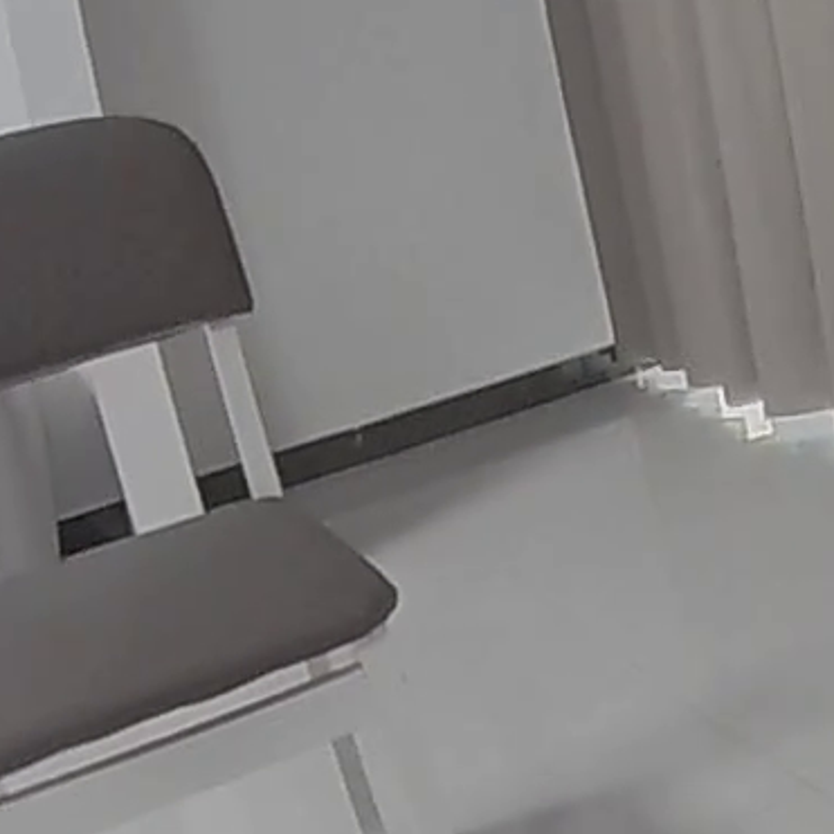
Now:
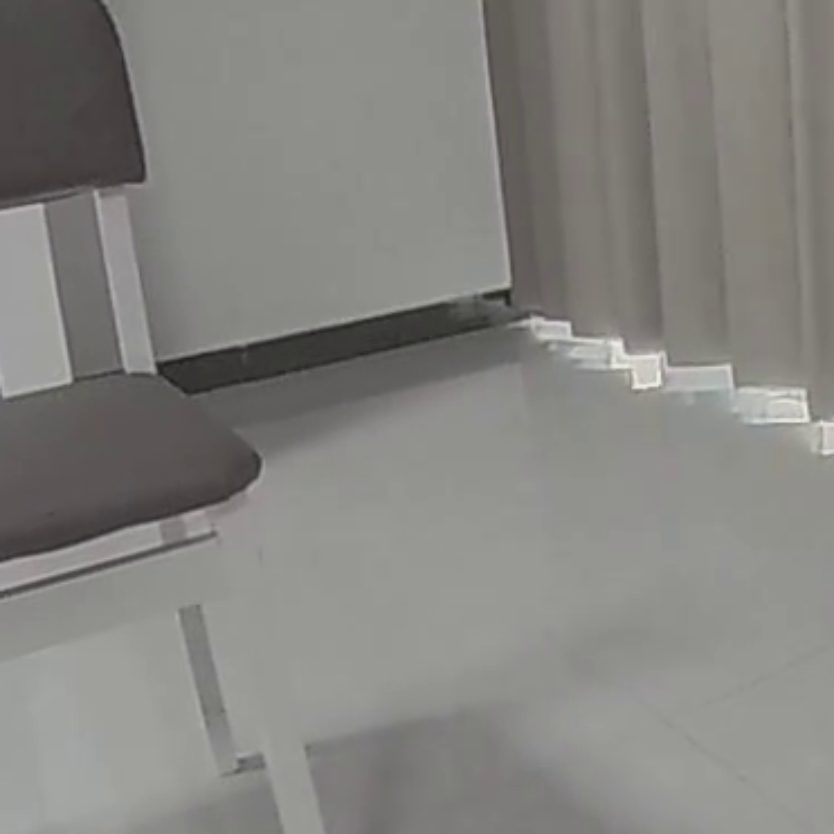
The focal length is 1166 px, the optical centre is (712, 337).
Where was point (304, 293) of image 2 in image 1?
[411, 370]
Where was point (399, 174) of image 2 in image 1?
[492, 244]
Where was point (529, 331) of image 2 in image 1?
[642, 383]
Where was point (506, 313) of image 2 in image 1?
[615, 368]
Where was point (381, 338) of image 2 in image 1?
[490, 406]
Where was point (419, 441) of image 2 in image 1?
[538, 511]
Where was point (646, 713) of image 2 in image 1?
[789, 778]
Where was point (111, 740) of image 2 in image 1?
out of view
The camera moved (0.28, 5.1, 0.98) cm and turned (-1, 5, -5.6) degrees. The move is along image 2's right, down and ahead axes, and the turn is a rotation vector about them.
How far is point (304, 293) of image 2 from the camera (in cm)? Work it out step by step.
In image 1: (411, 370)
Lens distortion: too large to triangulate
Estimated depth ≈ 261.6 cm
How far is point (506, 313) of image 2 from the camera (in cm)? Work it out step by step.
In image 1: (615, 368)
Lens distortion: small
With the camera's turn undone = (615, 368) rotated by (1, -5, 5.6) degrees = (510, 333)
Shift in y = 333 - 313 = 20 px
Pixels from centre = 333 - 337 = -4 px
Depth = (focal length · move down - pixels from centre · move ahead) / shift = (1166 · 5.1 - (-4) · 0.98) / 20 = (5946.6 - (-3.92)) / 20 = 5950.52 / 20 = 297.5 cm
